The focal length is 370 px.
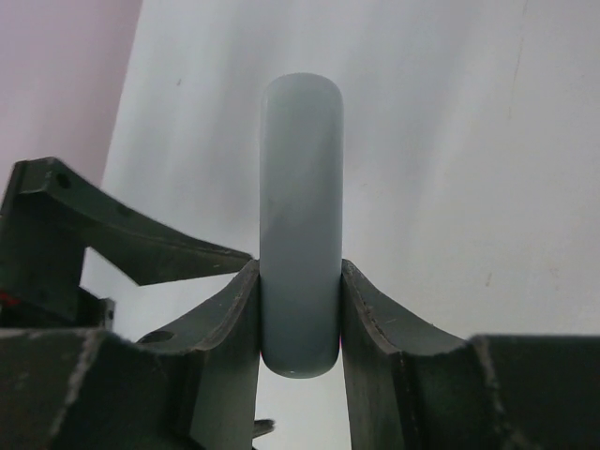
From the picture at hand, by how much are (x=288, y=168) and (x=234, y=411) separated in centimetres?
7.0

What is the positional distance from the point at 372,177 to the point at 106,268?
0.38 m

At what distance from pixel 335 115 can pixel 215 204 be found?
28.3cm

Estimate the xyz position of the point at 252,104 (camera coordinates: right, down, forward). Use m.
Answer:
(-0.051, -0.122, 0.361)

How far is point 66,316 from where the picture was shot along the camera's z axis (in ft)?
0.53

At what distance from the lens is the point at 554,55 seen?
0.24 metres

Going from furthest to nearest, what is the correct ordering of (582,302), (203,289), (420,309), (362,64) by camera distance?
1. (203,289)
2. (362,64)
3. (420,309)
4. (582,302)

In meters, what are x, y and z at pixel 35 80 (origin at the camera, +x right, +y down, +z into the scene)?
(-0.311, -0.171, 0.419)

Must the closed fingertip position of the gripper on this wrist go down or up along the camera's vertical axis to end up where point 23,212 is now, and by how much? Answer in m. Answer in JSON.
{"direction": "up", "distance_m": 0.023}

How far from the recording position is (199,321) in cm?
8.6

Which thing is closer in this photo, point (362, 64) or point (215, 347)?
point (215, 347)

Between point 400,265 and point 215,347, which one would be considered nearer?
point 215,347

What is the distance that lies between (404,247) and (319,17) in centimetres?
21.7

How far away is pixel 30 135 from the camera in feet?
1.43

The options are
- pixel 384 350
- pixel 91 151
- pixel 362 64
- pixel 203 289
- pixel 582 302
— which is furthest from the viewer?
pixel 91 151

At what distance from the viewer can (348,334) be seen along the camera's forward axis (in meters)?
0.11

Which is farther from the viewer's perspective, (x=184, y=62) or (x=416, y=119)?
(x=184, y=62)

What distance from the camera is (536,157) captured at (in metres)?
0.24

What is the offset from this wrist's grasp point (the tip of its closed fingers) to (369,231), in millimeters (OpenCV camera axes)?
(54, -14, 148)

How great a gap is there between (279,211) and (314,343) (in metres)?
0.04

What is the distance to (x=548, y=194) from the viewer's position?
9.31 inches

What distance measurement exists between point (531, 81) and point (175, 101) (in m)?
0.35

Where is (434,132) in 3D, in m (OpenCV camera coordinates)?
(0.097, -0.071, 0.273)

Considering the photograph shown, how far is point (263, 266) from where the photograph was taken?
0.12 meters

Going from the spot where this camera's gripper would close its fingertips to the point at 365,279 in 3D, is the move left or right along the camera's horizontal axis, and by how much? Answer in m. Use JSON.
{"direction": "right", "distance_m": 0.021}

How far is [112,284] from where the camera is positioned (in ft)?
1.54

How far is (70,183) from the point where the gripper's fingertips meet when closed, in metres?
0.11
